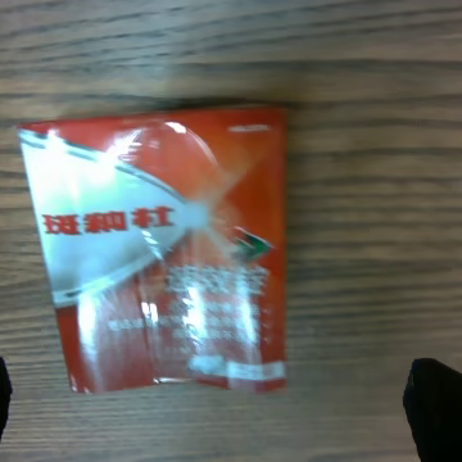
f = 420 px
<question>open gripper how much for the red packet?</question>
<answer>Around 68 mm across.</answer>
